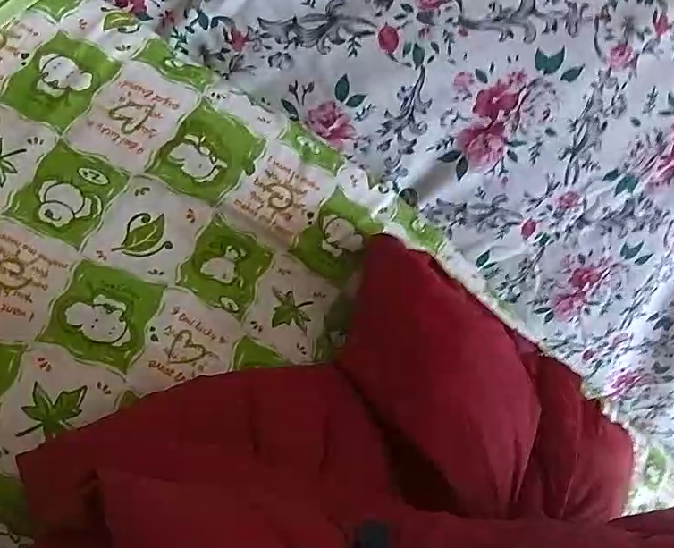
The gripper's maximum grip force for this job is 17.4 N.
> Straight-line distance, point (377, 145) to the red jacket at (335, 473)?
17.7 cm.
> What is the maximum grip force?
17.4 N
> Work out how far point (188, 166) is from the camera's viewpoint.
24.7 cm.
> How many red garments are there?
One
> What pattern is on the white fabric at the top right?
Pink flowers with green leaves and grey scrolls
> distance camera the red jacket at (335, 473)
20.7 cm.
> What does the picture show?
A puffy dark red garment lies on a green and white cartoon-print fabric, next to a white fabric with pink flowers.
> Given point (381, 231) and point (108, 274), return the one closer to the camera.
Point (108, 274).
